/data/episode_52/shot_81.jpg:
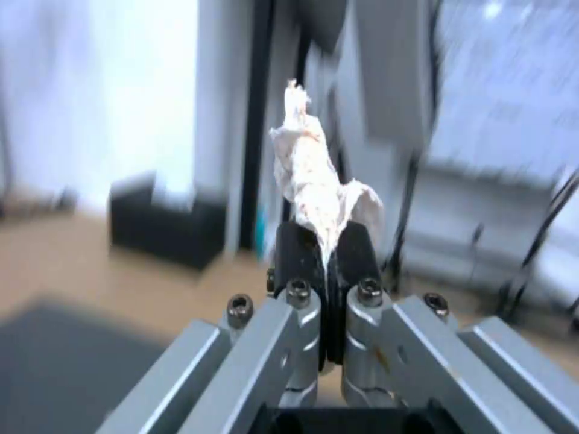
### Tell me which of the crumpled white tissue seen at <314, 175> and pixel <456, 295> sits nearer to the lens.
the crumpled white tissue seen at <314, 175>

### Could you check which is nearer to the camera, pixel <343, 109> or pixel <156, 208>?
pixel <156, 208>

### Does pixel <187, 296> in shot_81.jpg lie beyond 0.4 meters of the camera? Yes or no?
yes

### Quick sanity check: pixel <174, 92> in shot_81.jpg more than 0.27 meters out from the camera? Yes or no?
yes

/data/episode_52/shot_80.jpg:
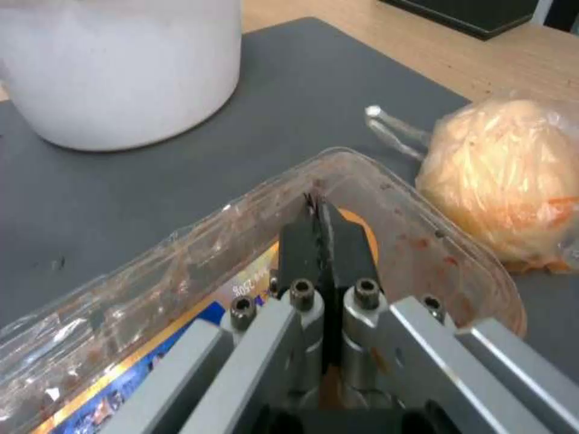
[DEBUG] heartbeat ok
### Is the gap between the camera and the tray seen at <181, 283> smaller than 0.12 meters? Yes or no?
no

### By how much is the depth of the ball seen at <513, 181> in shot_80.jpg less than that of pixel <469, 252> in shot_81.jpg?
2.49 meters

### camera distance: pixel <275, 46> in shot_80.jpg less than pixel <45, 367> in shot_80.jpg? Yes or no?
no

